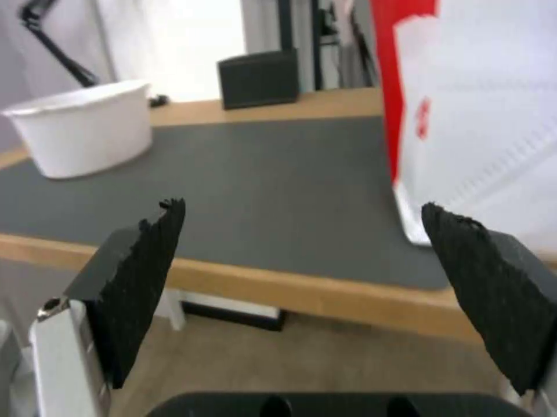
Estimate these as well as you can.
Q1. How much distance separates the camera from pixel (x=274, y=166)? Answer in a sentence.
A1. The depth is 16.3 inches.

Q2. How far does pixel (x=504, y=348) lie from the point of view of this shot? Answer in a sentence.
A2. Pixel (x=504, y=348) sits about 3.2 inches away.

Q3. Identify whichever of pixel (x=463, y=156) and pixel (x=263, y=285) lies farther from the camera. Answer in a sentence.
A3. That's pixel (x=263, y=285).

Q4. How far is pixel (x=413, y=74) from where the picture was taken? Answer in a sentence.
A4. I'd say 8.1 inches.

Q5. How far is pixel (x=129, y=79) from me, looking through this camera? Tell me briefly.
A5. Somewhere near 40.6 inches.

Q6. Where along the depth axis is pixel (x=325, y=164), counting from the camera? Answer in a sentence.
A6. The camera is 15.6 inches from pixel (x=325, y=164).

Q7. how far is pixel (x=129, y=79) from pixel (x=413, y=74) in real life
Tell me briefly.
A7. Approximately 42.9 inches.

